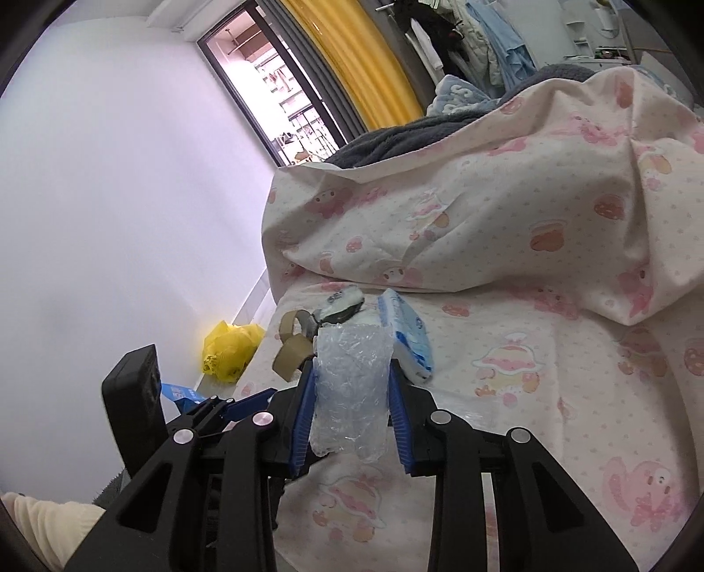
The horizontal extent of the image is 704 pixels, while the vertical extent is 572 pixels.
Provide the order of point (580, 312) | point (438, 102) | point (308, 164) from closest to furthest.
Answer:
point (580, 312)
point (308, 164)
point (438, 102)

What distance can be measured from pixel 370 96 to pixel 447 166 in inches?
70.29

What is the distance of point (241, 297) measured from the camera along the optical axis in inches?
59.82

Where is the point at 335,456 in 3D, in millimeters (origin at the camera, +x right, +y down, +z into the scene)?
(-12, 118, 174)

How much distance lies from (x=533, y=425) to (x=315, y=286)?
32.6 cm

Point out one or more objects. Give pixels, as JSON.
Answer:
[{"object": "crumpled clear plastic wrap", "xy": [350, 387]}]

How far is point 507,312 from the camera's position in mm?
211

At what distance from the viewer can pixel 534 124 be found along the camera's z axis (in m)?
0.166

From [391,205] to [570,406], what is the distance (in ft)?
0.846

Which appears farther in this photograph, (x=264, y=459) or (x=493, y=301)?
(x=493, y=301)

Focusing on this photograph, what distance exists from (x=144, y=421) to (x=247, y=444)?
0.317 ft

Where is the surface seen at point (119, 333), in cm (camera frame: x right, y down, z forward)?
(-95.4, 15.0, 80.7)

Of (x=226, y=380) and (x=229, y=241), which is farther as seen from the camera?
(x=229, y=241)

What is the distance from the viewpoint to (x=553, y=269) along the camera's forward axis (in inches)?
7.20

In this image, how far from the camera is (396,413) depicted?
0.287 feet

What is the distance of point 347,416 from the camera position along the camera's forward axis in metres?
0.105

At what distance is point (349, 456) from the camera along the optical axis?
0.559 ft

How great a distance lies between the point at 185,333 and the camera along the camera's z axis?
3.664ft
